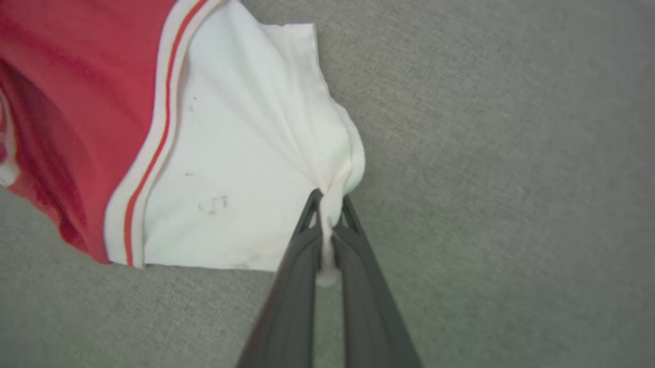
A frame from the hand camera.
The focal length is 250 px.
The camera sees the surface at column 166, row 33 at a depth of 5.2 in.
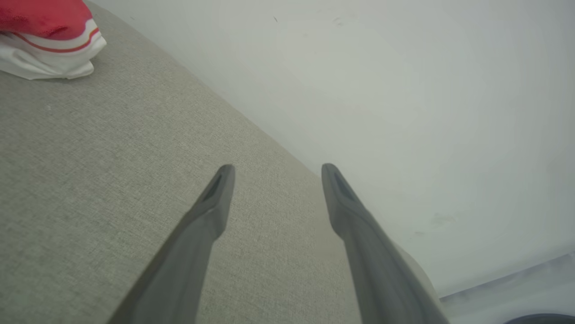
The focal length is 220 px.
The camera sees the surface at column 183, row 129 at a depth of 11.4 in.
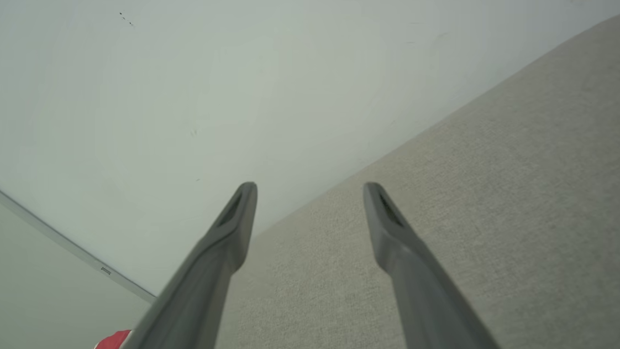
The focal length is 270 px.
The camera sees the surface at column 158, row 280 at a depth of 39.4 in.
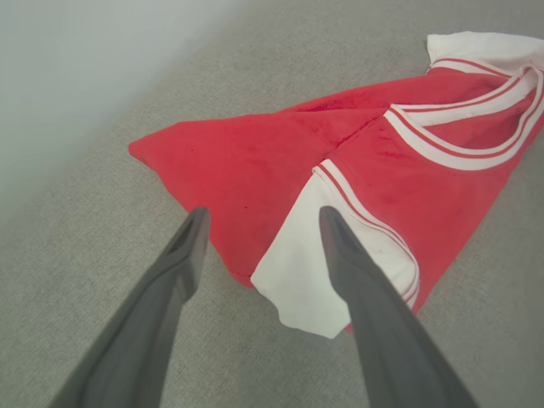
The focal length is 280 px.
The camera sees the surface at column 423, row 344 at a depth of 2.3 in.
